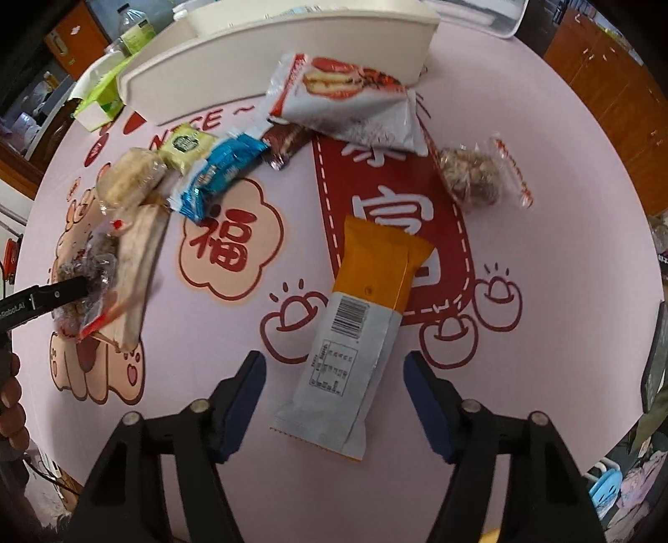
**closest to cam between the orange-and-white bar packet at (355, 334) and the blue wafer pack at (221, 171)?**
orange-and-white bar packet

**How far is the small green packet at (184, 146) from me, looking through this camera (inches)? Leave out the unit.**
6.4

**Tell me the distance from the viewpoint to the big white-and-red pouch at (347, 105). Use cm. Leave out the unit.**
12.5

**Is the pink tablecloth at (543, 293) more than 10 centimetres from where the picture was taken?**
yes

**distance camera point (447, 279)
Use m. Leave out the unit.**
0.147

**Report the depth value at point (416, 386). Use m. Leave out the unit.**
0.096

